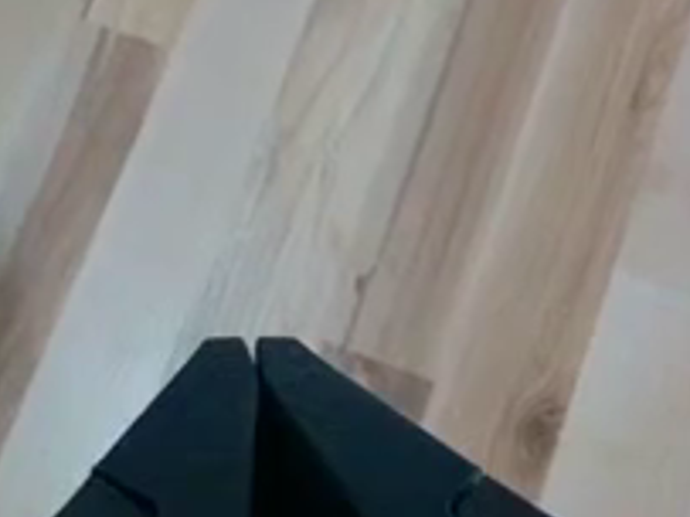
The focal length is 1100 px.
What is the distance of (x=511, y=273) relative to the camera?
1.321 ft

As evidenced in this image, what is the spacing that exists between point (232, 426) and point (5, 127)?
35.1 cm

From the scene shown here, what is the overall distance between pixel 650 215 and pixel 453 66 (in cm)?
8.7

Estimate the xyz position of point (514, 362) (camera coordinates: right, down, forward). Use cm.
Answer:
(5.5, 3.5, 39.5)

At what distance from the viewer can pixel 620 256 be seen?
1.330 ft

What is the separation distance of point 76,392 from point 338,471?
323 millimetres

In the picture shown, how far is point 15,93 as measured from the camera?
0.411 meters

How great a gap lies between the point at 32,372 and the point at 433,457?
1.076ft

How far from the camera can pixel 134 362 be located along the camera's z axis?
15.31 inches

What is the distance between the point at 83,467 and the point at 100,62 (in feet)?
0.502

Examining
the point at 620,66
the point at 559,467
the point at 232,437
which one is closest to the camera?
the point at 232,437

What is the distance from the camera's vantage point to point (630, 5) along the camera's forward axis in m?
0.428

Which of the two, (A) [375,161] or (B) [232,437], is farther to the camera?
(A) [375,161]

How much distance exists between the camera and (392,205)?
0.406m

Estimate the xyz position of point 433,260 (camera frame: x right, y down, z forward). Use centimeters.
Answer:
(2.9, 0.0, 40.2)

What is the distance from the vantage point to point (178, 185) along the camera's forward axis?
405 millimetres

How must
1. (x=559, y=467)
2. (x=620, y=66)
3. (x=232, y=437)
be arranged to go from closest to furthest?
(x=232, y=437), (x=559, y=467), (x=620, y=66)

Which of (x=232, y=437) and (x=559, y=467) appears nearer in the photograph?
(x=232, y=437)

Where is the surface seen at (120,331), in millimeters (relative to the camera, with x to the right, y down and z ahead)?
(-81, 26, 391)

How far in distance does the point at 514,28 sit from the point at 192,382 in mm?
353

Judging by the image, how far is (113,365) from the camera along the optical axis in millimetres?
388

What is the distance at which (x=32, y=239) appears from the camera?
1.304 ft
